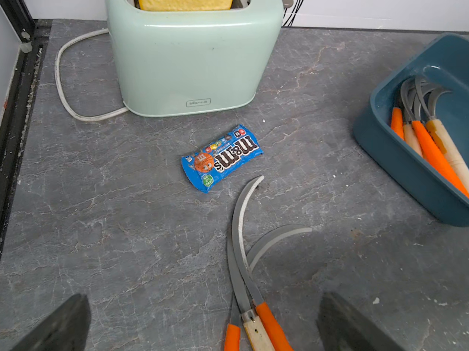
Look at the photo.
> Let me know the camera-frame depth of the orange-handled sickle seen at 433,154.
I'd estimate 0.398m.
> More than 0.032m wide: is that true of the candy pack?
yes
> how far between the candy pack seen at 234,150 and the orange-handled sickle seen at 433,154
Around 0.319m, point to point.
